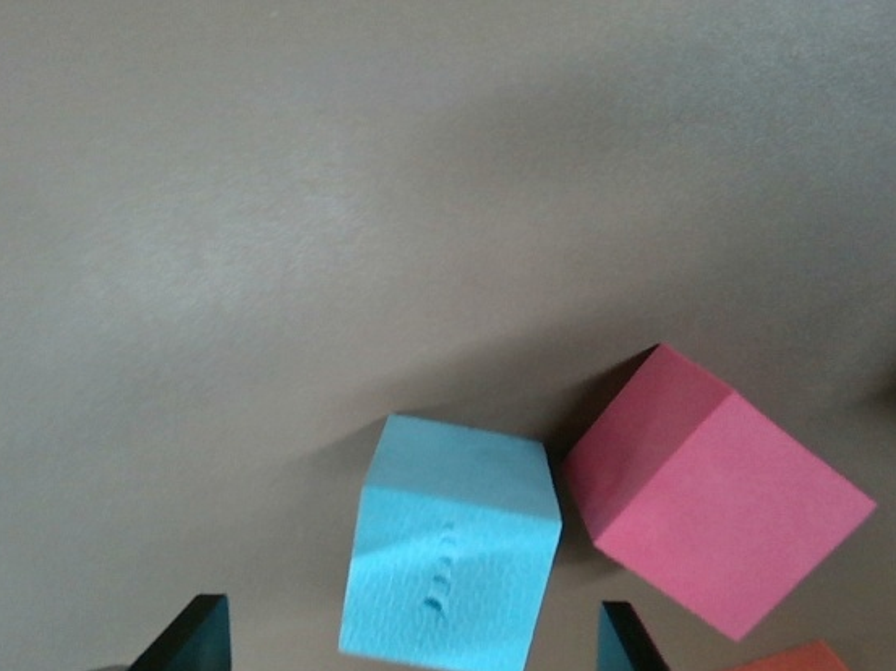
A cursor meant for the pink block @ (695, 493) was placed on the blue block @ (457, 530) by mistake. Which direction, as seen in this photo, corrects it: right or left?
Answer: right
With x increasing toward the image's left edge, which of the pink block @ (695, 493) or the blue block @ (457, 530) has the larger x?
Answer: the blue block
